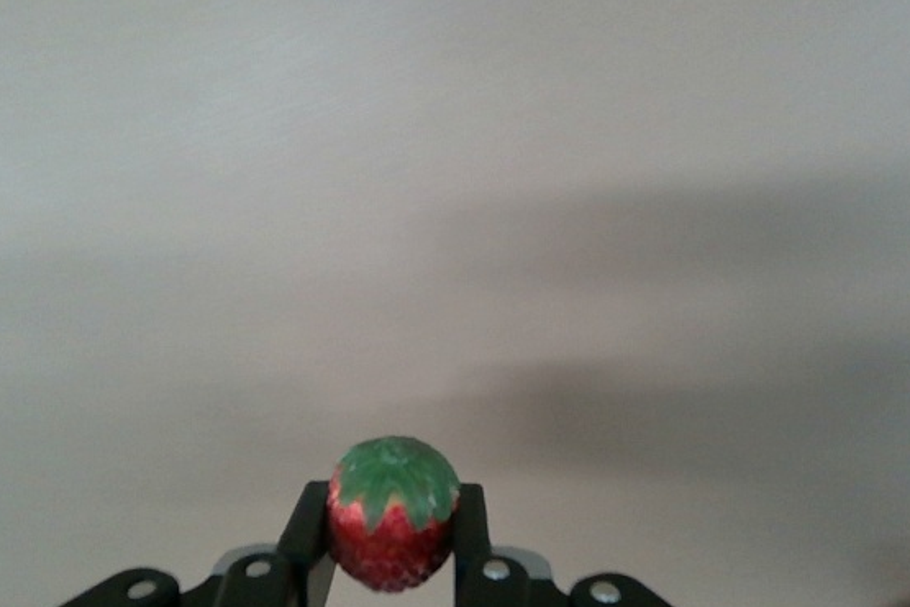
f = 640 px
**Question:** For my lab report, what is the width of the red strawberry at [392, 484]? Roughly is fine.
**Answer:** 3 cm

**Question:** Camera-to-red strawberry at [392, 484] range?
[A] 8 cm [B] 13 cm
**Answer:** [B] 13 cm

